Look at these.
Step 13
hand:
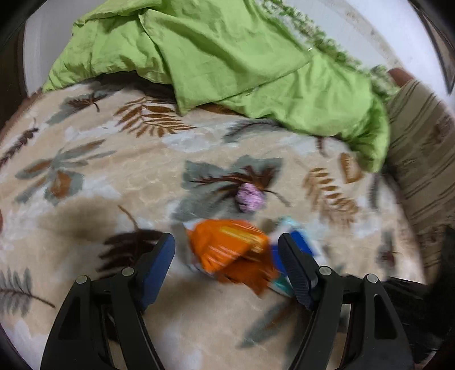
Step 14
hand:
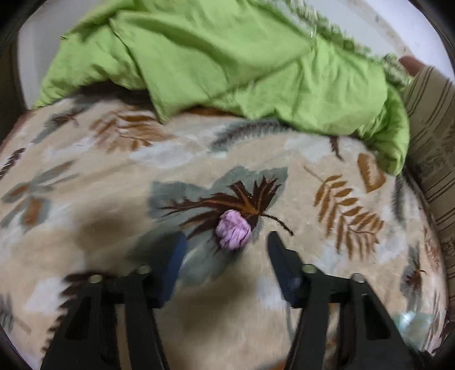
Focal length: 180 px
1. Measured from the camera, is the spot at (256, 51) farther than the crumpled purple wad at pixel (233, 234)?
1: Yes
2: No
1
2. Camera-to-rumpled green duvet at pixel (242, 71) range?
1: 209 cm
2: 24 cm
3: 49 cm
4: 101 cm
2
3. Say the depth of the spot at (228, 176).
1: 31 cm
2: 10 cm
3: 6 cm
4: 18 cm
4
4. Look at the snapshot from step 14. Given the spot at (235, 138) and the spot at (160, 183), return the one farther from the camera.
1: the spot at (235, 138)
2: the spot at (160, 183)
1
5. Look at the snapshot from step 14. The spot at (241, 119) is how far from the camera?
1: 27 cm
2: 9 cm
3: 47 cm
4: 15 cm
1
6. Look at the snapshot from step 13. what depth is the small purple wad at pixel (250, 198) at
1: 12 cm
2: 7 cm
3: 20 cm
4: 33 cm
3
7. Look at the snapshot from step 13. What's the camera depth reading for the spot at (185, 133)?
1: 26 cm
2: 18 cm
1
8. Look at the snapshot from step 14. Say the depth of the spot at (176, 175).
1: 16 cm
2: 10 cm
1
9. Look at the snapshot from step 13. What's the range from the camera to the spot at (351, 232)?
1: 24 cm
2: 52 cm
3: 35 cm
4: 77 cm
1
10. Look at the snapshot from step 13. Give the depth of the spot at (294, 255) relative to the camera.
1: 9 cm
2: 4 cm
1
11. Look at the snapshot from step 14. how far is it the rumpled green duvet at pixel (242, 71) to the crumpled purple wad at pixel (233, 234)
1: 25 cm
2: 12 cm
1
